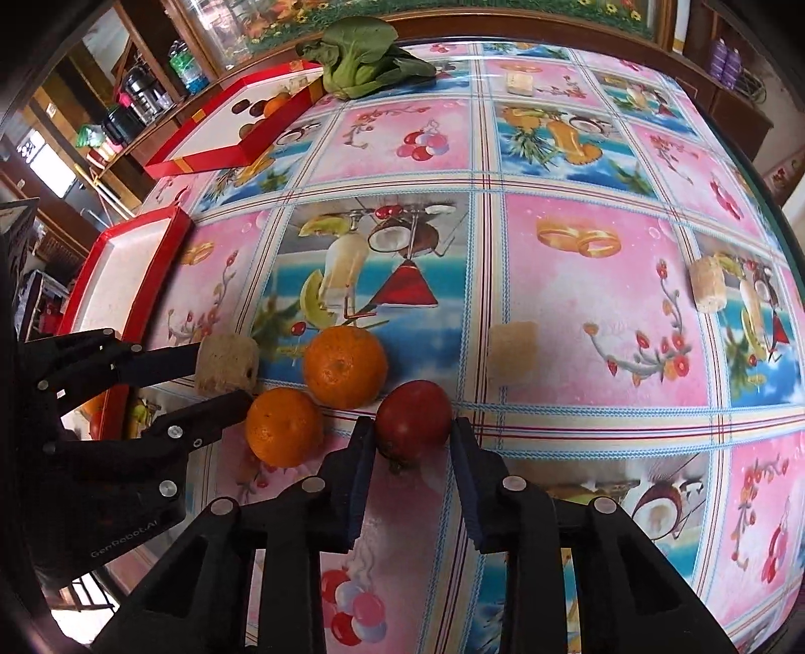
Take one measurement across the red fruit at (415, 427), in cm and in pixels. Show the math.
True span ≈ 2.6 cm
Opposite edges: (393, 390), (430, 450)
Span in the image = √((430 − 393)² + (450 − 390)²) = 70 px
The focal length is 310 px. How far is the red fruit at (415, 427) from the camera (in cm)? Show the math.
Depth = focal length × true span / span in the image = 310 × 2.6 / 70 = 11.5 cm
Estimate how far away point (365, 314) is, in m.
0.158
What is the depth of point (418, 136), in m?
0.208
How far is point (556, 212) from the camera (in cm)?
16.1
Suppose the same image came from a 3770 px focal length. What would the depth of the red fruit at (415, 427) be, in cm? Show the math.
Depth = focal length × true span / span in the image = 3770 × 2.6 / 70 = 140.0 cm
